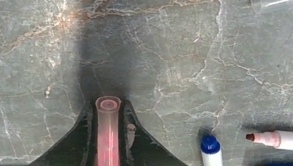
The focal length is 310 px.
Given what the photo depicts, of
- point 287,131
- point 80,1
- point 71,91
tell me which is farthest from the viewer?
point 287,131

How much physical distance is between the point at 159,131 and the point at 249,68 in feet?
0.17

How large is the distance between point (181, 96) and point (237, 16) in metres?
0.04

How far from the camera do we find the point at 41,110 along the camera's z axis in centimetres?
14.9

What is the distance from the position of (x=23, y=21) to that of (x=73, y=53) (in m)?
0.03

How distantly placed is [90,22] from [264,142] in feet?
0.34

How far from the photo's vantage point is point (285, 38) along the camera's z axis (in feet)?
0.46

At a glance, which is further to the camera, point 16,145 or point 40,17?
point 16,145

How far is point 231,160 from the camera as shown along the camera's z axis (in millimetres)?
175

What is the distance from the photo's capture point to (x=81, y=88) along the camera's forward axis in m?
0.14

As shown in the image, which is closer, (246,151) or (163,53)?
(163,53)

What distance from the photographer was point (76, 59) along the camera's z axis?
0.445ft

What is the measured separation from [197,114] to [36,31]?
86 mm

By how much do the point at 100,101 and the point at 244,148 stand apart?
0.08m

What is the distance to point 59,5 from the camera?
0.401ft

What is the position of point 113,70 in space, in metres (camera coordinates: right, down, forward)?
(-0.015, -0.006, 0.140)

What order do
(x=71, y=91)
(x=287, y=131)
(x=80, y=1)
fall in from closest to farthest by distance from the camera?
(x=80, y=1), (x=71, y=91), (x=287, y=131)

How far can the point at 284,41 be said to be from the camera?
0.460 feet

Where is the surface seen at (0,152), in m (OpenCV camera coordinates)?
(-0.079, 0.038, 0.161)

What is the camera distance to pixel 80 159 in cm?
7.9

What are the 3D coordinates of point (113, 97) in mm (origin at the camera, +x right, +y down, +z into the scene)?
(-16, 7, 147)

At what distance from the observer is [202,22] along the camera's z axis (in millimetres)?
132

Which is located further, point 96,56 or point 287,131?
point 287,131
